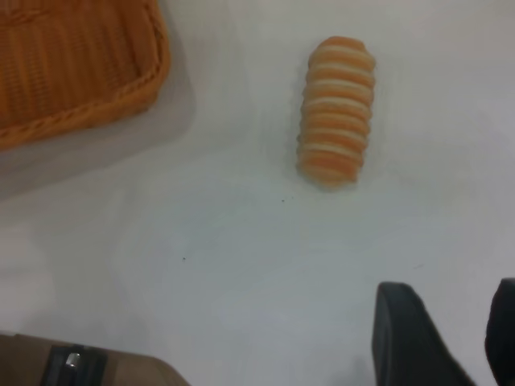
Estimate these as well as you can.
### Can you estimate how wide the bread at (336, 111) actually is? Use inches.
2.5

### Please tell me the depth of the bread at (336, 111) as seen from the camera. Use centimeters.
42.8

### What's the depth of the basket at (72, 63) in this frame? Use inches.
19.6

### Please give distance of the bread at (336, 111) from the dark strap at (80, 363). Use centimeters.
30.8

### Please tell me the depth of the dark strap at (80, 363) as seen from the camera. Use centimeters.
41.7

